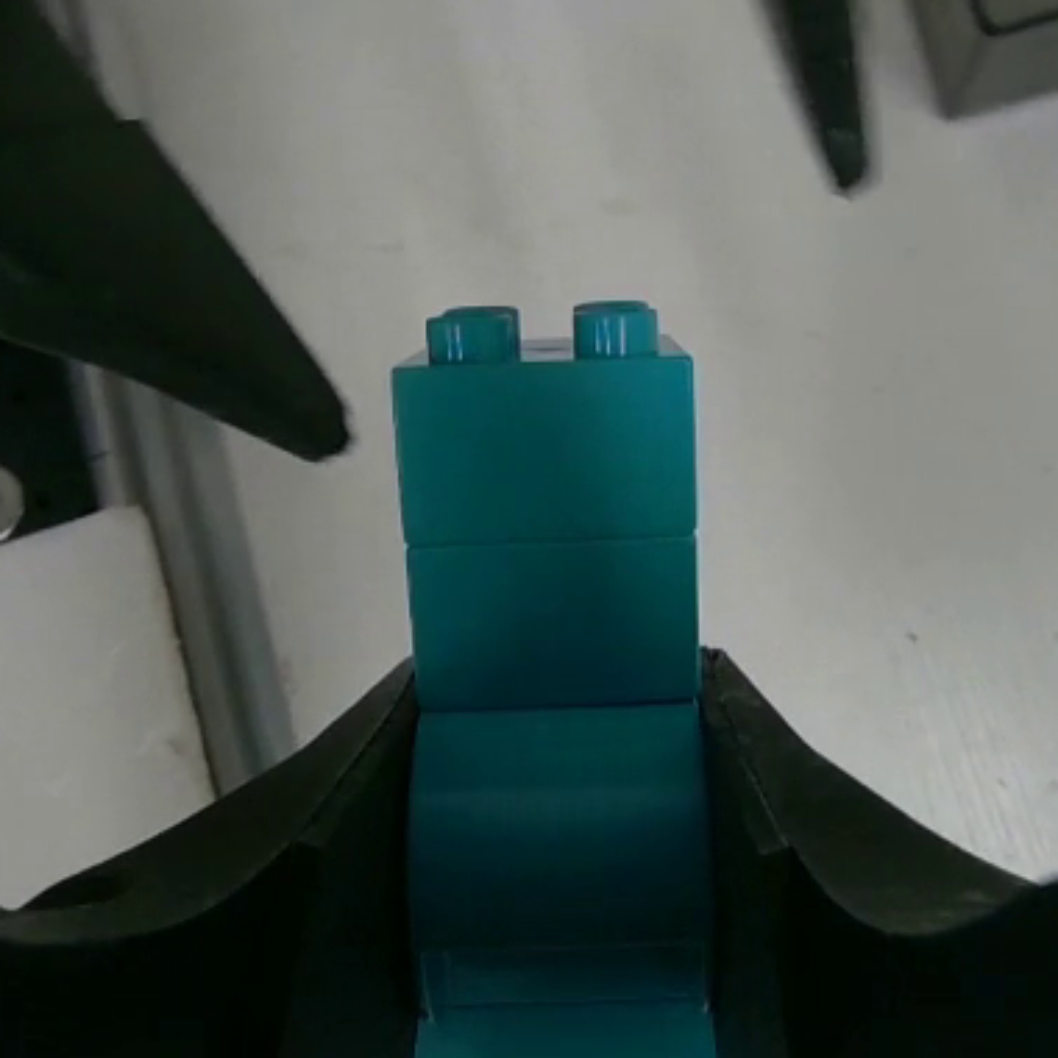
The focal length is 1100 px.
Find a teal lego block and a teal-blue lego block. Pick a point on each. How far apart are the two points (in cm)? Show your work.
Teal lego block: pixel (522, 625), depth ≈ 11.9 cm
Teal-blue lego block: pixel (558, 856), depth ≈ 11.3 cm
Difference in the image plane ≈ 2.4 cm
Depth difference = 11.9 - 11.3 = 0.6 cm
Straight-line distance = √(difference in the image plane² + depth difference²) = √(2.4² + 0.6²) = 2.5 cm
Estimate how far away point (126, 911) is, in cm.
6.8
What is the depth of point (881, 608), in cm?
37.6
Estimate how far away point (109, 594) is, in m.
0.394
